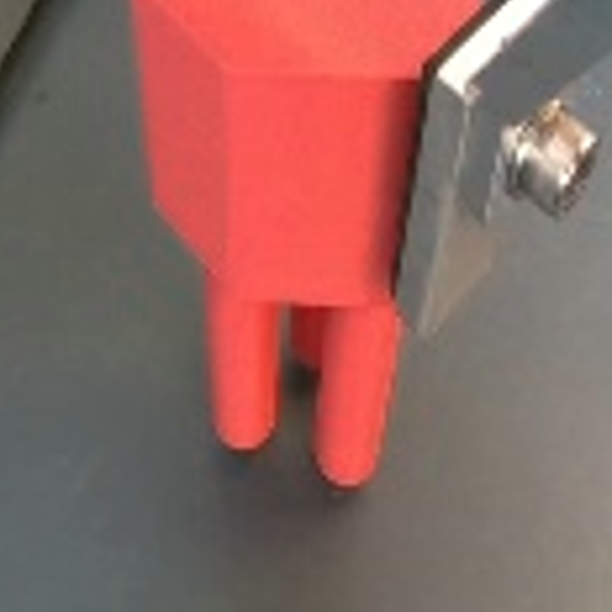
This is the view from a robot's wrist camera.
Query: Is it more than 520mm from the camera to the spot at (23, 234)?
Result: Nope
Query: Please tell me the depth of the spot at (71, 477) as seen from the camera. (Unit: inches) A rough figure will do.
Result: 8in, roughly.
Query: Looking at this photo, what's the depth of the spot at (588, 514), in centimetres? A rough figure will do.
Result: Somewhere near 21cm.
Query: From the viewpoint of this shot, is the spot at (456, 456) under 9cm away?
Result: Nope
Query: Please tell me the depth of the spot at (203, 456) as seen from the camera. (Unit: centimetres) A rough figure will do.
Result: About 21cm.
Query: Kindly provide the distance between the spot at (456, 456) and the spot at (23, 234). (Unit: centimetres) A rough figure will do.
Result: Estimated: 13cm.
